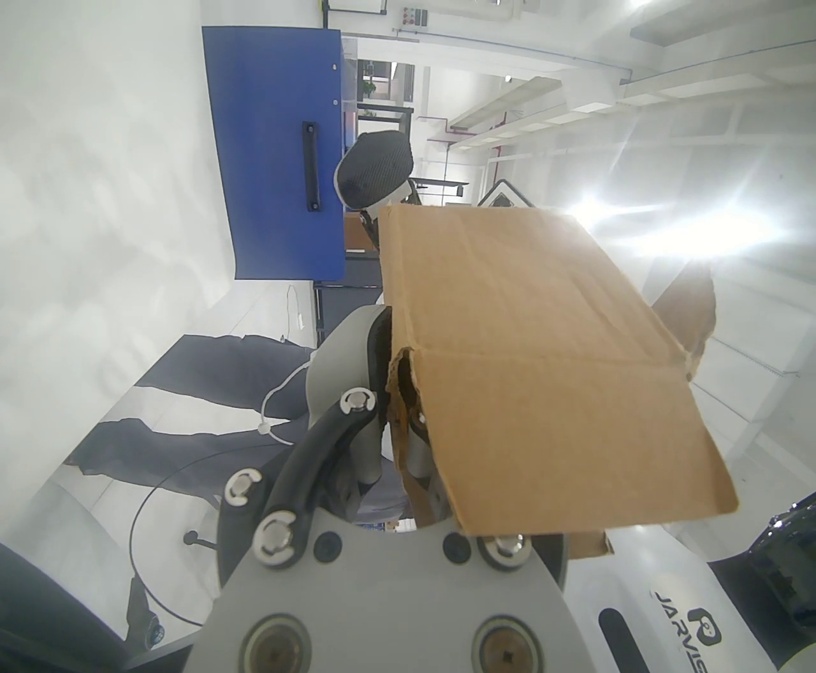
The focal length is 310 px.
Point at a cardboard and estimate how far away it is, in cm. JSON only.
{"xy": [548, 382], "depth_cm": 7.7}
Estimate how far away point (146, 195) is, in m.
0.287
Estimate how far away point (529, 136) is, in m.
6.230
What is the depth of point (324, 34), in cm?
44.0
